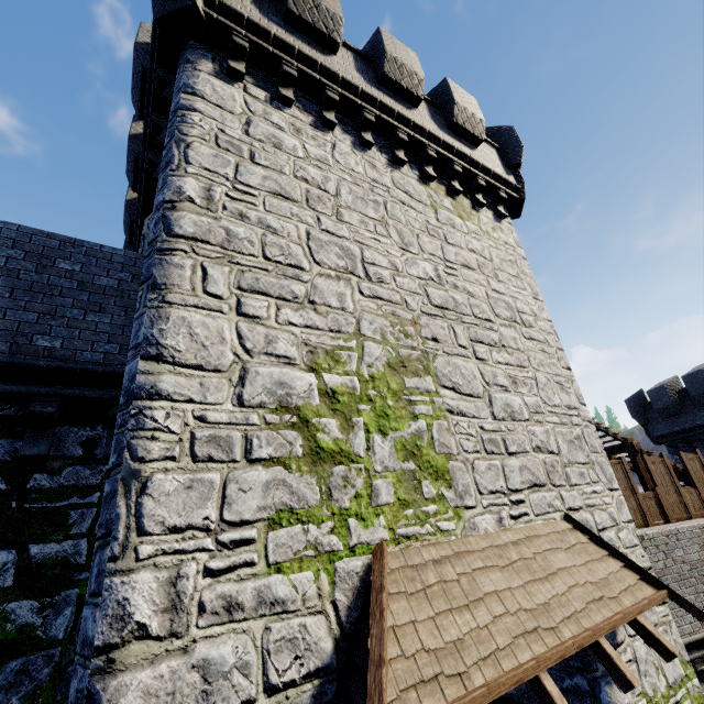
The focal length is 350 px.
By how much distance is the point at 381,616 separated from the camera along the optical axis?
355 cm

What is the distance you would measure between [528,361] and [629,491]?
7.67 m

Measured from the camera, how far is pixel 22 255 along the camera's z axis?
229 inches

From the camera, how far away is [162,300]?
4.22 metres

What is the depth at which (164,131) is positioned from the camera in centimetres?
775

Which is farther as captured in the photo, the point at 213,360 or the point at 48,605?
the point at 48,605

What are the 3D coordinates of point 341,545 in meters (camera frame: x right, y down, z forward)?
(-0.12, 2.23, 4.06)

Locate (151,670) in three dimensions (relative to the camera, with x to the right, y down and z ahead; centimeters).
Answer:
(-162, 257, 284)

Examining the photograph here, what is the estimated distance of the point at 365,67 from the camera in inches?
354

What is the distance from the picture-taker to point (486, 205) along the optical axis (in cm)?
1070

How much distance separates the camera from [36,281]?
18.9 feet

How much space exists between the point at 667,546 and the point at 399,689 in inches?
462

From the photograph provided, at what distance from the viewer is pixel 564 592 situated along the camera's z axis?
16.0 ft

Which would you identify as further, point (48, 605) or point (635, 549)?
point (635, 549)

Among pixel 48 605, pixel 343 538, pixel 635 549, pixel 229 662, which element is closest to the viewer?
pixel 229 662

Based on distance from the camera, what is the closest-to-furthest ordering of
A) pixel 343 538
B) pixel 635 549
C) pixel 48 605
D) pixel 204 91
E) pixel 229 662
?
pixel 229 662, pixel 343 538, pixel 48 605, pixel 204 91, pixel 635 549

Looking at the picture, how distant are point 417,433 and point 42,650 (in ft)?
18.6

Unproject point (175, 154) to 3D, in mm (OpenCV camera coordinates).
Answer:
(-2665, -2980, 5312)

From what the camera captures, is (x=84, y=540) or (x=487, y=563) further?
(x=84, y=540)

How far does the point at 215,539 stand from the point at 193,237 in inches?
146

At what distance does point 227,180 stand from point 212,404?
3.63m

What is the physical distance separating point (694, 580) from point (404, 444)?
11.6 metres

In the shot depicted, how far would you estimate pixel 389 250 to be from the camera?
7035 mm
